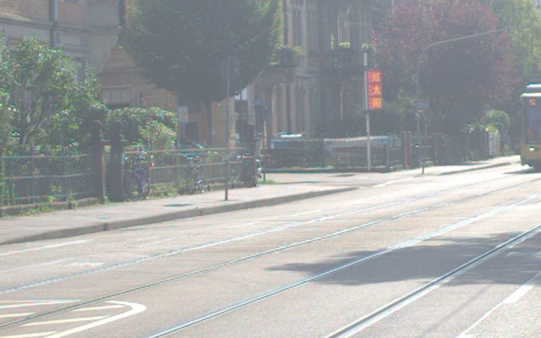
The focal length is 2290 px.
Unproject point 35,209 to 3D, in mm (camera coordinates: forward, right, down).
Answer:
(44743, -4575, 788)

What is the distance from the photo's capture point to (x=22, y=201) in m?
44.5

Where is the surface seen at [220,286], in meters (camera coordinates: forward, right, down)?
(22.62, -0.49, 1.15)

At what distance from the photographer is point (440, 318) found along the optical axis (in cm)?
1765

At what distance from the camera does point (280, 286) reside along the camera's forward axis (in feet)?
72.7

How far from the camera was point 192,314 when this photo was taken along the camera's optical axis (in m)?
19.1

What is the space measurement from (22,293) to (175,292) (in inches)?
63.3

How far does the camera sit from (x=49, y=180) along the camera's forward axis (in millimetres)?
46771

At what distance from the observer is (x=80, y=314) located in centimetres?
1936

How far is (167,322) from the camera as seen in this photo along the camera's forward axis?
59.8 ft

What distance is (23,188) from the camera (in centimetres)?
4445

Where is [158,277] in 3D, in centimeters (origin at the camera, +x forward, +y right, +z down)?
(2404, -117, 113)

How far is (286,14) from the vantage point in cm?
7671
